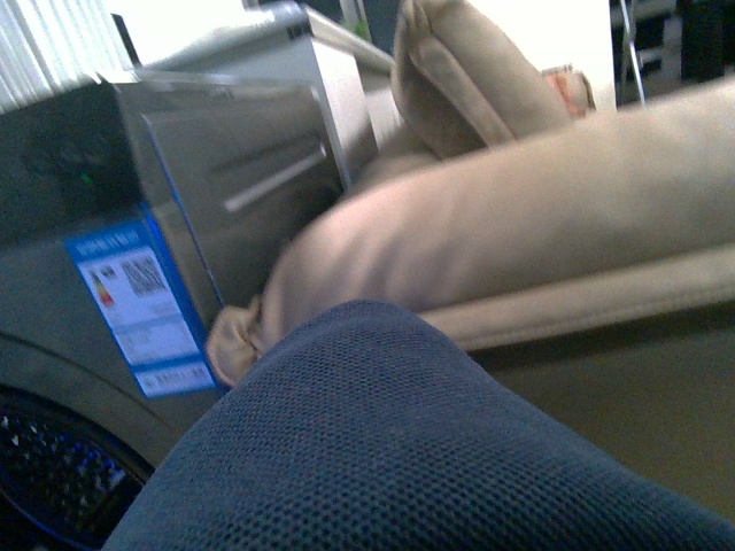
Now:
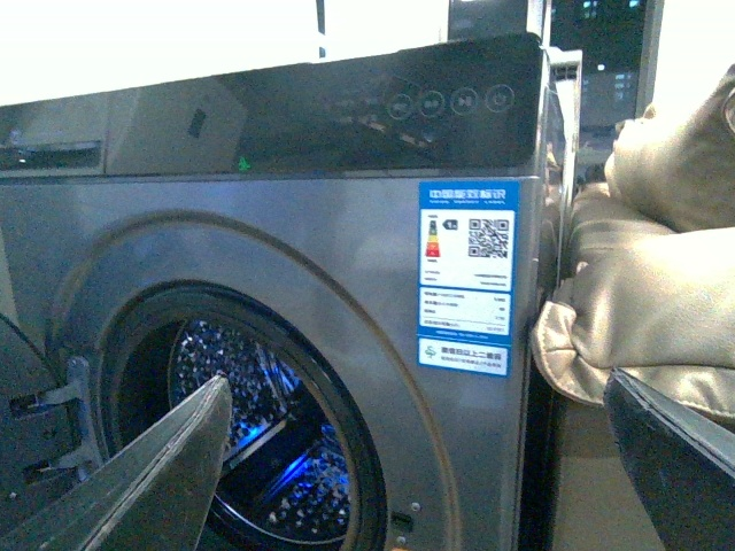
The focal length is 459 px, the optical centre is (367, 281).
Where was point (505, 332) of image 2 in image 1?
[196, 349]
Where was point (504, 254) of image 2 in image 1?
[162, 285]
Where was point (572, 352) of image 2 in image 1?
[248, 351]
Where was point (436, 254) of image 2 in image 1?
[111, 301]
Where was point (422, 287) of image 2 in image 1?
[114, 332]
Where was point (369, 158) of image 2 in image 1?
[10, 229]
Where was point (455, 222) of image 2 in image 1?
[110, 268]
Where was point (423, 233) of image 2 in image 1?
[90, 285]
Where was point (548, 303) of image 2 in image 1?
[224, 313]
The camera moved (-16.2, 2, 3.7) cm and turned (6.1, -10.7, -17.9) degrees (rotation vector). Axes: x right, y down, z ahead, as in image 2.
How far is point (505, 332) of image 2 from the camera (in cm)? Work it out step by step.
Match in image 1: (196, 349)
Lens distortion: small
Corrected for the turn = (196, 349) rotated by (-6.1, 10.7, 17.9) degrees = (266, 353)
Parallax in x = 266 - 505 = -239 px
Pixels from centre = 266 - 367 = -101 px
Depth = (focal length × move right - pixels from centre × move ahead) / parallax = (459 × (-16.2) - (-101) × 3.7) / (-239) = (-7435.8 - (-373.7)) / (-239) = -7062.1 / (-239) = 29.5 cm
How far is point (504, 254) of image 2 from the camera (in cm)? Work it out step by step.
Match in image 1: (162, 285)
Lens distortion: small
Corrected for the turn = (162, 285) rotated by (-6.1, 10.7, 17.9) degrees = (257, 285)
Parallax in x = 257 - 504 = -247 px
Pixels from centre = 257 - 367 = -110 px
Depth = (focal length × move right - pixels from centre × move ahead) / parallax = (459 × (-16.2) - (-110) × 3.7) / (-247) = (-7435.8 - (-407)) / (-247) = -7028.8 / (-247) = 28.5 cm
